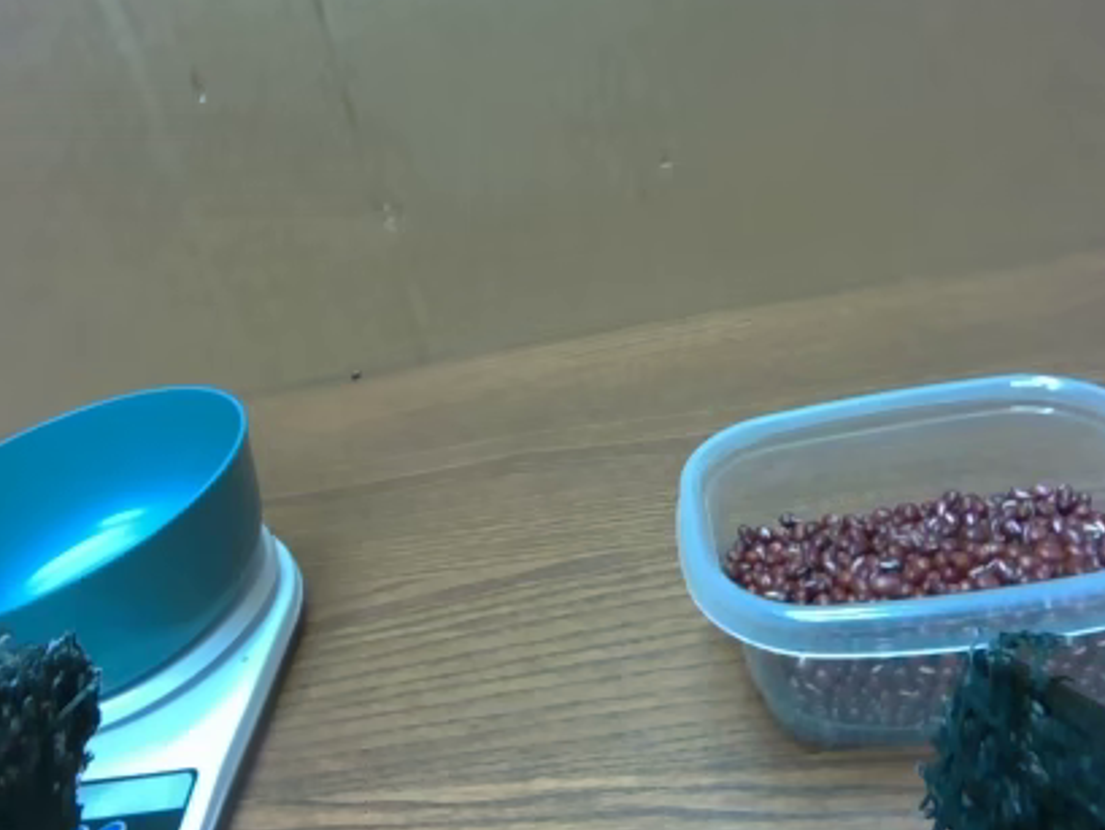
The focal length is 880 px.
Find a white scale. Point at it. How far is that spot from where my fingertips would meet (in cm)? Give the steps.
Where the fingertips would meet: pixel (525, 692), depth ~ 9.5 cm
White scale: pixel (185, 720), depth ~ 33.8 cm
Ahead = object depth - fingertip depth = 33.8 - 9.5 = 24.3 cm
Right of the fingertips ~ -13.3 cm
Down from the fingertips ~ 10.1 cm
Total distance = sqrt(ahead**2 + right**2 + down**2) = sqrt(24.3**2 + (-13.3)**2 + 10.1**2) = 29.5 cm
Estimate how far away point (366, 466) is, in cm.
53.4
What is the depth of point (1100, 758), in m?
0.071
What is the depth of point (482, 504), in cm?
46.7
